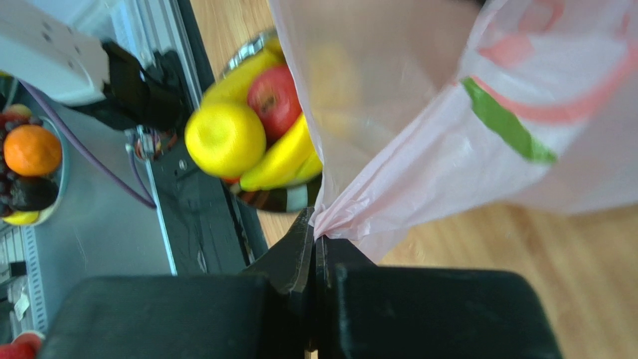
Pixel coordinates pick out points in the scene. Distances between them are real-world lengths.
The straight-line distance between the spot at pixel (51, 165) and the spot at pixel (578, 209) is 75 centimeters.
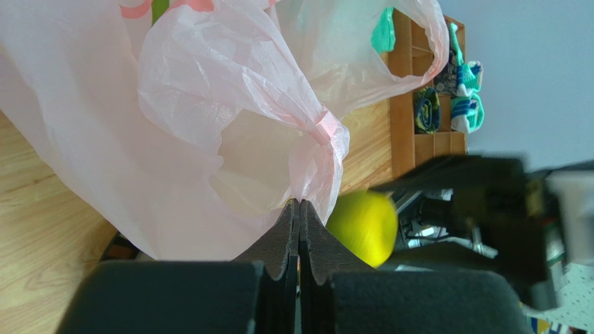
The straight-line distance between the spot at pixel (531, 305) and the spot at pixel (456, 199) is 10 centimeters.
